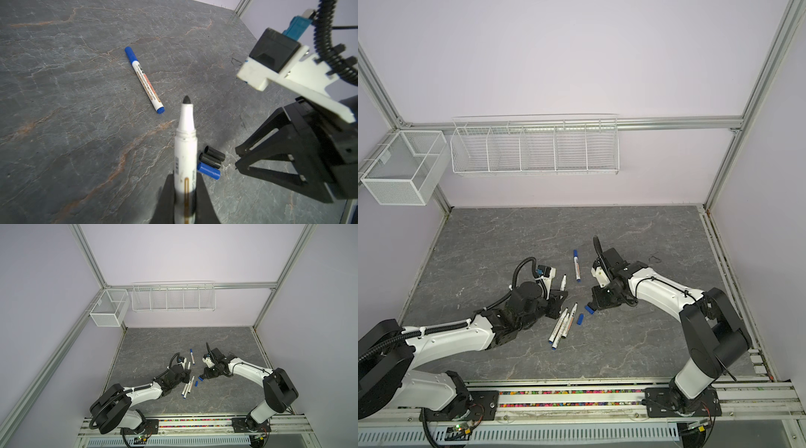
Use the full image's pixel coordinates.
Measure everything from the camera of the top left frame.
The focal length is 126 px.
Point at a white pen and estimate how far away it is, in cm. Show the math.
Location: (185, 147)
Opposite edges: (174, 159), (197, 160)
Apparent size = sqrt((197 - 174)^2 + (160 - 159)^2) = 23 px
Actual size: about 1.3 cm
Distance = focal length * actual size / apparent size = 126 * 1.3 / 23 = 7.1 cm
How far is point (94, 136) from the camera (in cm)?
16.7
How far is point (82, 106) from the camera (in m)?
0.178
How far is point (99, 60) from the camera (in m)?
0.219
